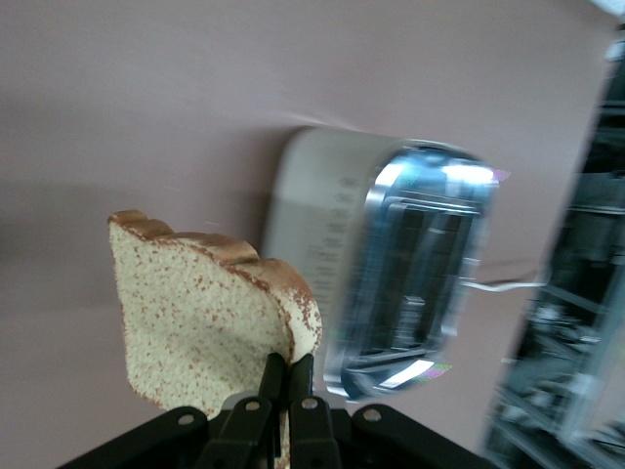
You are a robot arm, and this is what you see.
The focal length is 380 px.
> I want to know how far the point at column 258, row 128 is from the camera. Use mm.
408 millimeters
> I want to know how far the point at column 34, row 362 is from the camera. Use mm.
369 millimeters
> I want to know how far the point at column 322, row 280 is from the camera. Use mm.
342 millimeters
